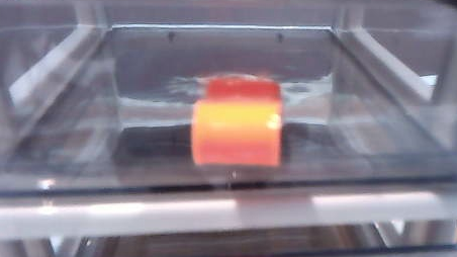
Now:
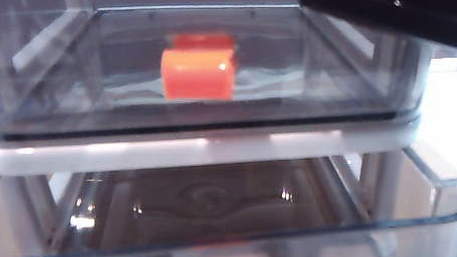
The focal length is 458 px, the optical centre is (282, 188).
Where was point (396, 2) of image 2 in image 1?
moved
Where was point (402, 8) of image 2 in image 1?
moved
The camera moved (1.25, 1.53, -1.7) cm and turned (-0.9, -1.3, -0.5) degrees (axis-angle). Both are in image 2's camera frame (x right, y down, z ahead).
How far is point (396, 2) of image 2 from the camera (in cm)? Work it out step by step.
In image 1: it moved, so can't triangulate
Estimated depth ≈ 9.2 cm
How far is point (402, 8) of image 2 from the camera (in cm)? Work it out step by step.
In image 1: it moved, so can't triangulate
Estimated depth ≈ 9.1 cm
